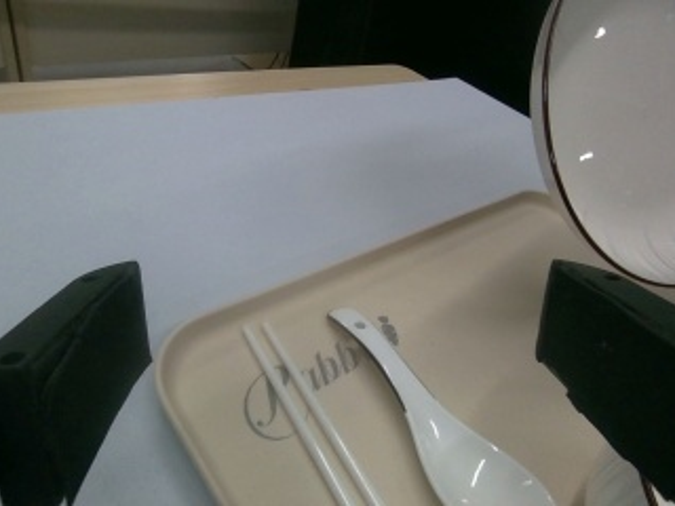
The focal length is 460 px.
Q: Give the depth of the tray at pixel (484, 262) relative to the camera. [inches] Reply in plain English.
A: It's roughly 13.2 inches from the lens.
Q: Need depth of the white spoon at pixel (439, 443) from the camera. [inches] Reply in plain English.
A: Maybe 7.8 inches.
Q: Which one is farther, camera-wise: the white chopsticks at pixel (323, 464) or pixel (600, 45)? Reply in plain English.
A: Pixel (600, 45) is more distant.
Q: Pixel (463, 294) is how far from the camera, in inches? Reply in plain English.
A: The depth is 11.8 inches.
